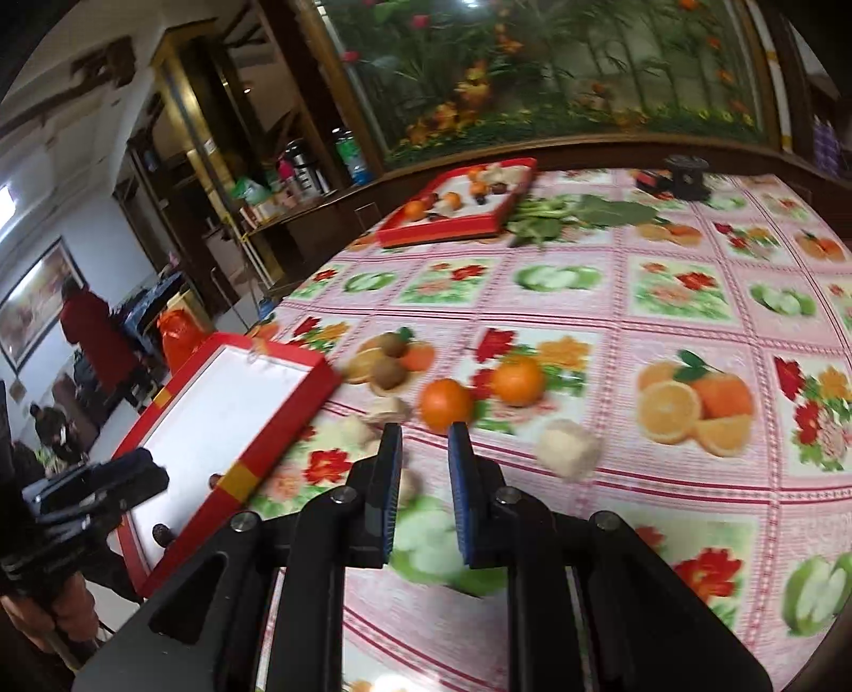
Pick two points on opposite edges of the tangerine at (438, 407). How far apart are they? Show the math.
Actual span: about 3.3 cm
Endpoints: (421, 417), (470, 392)
Span in the image = sqrt((470 - 421)^2 + (417 - 392)^2) = 55 px
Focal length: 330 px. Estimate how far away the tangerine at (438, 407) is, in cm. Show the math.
Depth = focal length * actual span / span in the image = 330 * 3.3 / 55 = 19.8 cm
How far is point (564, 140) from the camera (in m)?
0.930
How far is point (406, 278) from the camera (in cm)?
39.6
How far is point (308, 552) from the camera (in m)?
0.057
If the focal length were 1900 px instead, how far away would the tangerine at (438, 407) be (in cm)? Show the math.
Depth = focal length * actual span / span in the image = 1900 * 3.3 / 55 = 114.0 cm
